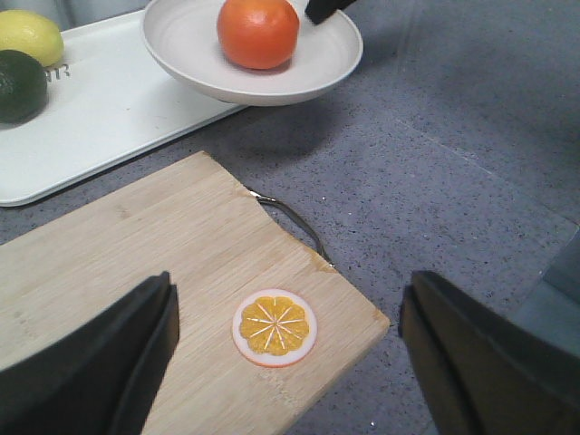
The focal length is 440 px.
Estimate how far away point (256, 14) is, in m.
0.369
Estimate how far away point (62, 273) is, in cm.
33.2
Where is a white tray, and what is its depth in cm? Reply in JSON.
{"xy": [115, 106], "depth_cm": 49.4}
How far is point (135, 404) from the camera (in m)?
0.090
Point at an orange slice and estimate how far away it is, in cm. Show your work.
Position in the image: (275, 328)
Edge pixels: (232, 328), (316, 328)
Size in pixels = 316 - 232 = 84 px
Real size ≈ 5.8 cm
Depth = focal length · real size / size in pixels = 440 · 5.8 / 84 = 30.4 cm
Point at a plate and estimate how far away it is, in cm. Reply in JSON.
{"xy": [178, 27], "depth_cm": 42.0}
